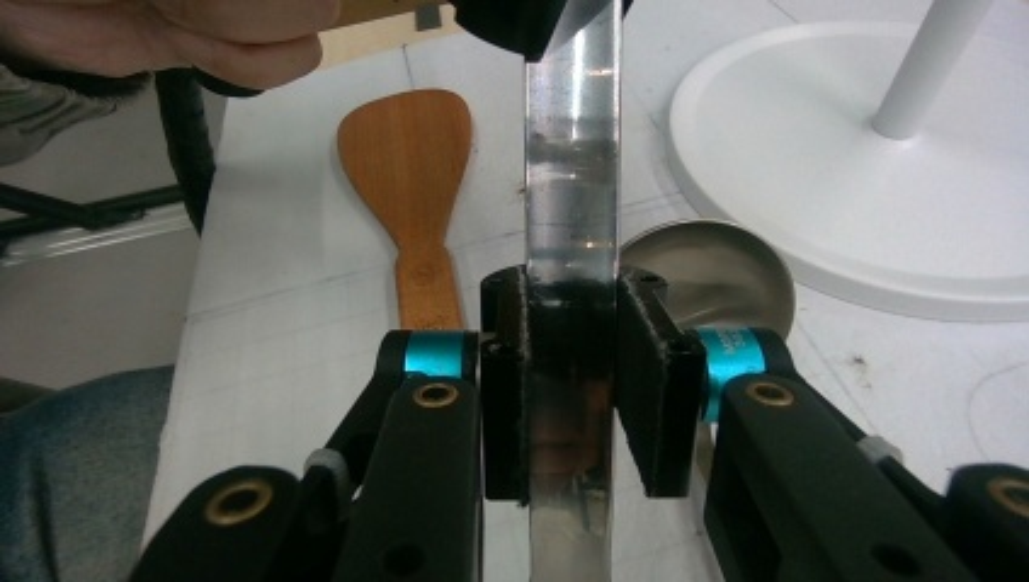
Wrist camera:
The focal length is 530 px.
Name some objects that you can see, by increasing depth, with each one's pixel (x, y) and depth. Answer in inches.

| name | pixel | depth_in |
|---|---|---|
| metal ladle | [717, 272] | 6.5 |
| white round stand | [772, 134] | 10.1 |
| wooden spatula | [406, 153] | 11.1 |

